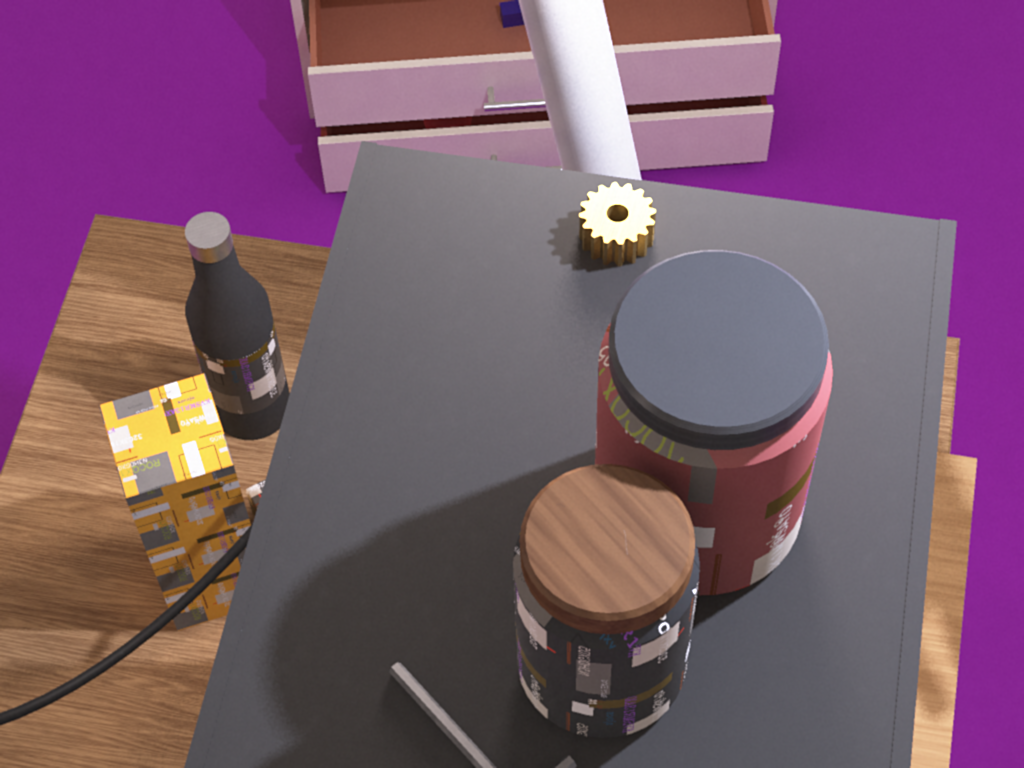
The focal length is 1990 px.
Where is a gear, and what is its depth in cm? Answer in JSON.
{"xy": [617, 224], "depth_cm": 86.6}
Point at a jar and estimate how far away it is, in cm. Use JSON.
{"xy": [719, 402], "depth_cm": 68.7}
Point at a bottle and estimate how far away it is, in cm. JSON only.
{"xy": [234, 334], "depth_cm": 138.9}
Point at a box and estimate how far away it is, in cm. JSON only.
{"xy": [180, 490], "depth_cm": 127.0}
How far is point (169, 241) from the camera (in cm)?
160.9
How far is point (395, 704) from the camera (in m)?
0.770
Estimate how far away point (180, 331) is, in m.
1.563
